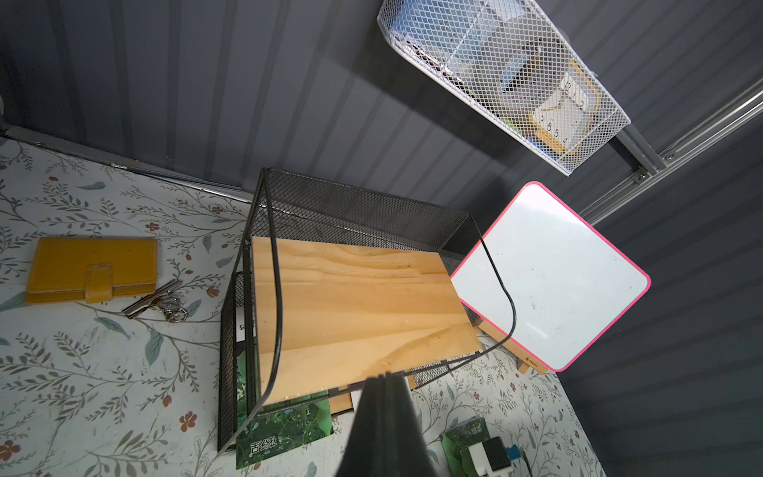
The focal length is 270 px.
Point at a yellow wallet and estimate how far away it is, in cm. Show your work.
Position in the image: (93, 270)
Opposite edges: (91, 238), (91, 302)
Apparent size = 302 - 238 = 64 px
True size ~ 7.9 cm
Distance = focal length * true size / apparent size = 270 * 7.9 / 64 = 33.3 cm
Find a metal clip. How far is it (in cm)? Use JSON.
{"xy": [163, 300], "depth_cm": 34.6}
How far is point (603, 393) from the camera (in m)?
0.686
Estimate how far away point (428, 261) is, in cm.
41.7
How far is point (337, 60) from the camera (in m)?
0.399
